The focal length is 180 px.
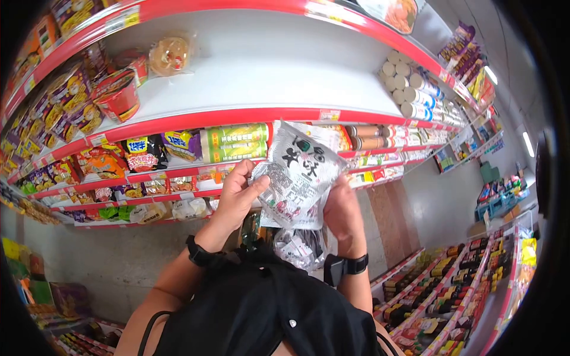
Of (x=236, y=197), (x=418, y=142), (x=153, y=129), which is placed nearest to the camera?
(x=236, y=197)

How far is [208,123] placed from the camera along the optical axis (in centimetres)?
65.9

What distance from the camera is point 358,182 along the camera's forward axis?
1.567 metres

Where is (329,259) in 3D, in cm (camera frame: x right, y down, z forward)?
(8.3, 14.9, 30.3)

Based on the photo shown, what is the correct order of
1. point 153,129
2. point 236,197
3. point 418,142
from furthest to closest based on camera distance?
point 418,142, point 153,129, point 236,197

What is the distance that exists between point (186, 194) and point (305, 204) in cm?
103.1

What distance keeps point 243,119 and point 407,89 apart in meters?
0.717

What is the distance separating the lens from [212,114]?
2.165ft

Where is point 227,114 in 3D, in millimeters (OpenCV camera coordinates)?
(-230, -254, 679)

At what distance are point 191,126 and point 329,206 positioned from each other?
0.597m

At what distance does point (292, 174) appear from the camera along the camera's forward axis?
278 millimetres

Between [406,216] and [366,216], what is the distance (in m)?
0.554

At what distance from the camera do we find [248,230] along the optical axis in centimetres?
100.3

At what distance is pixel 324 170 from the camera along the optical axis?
27.9 centimetres

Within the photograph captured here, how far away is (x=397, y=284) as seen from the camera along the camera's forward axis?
109.5 centimetres

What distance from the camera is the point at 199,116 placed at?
643 millimetres

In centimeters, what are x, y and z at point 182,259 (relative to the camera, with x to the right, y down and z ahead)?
(-18.2, 14.8, 26.7)

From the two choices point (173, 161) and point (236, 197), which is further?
point (173, 161)

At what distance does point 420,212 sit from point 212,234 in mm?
2206

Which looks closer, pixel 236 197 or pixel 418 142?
pixel 236 197

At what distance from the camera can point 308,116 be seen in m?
0.735

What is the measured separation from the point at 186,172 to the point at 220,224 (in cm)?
48.2
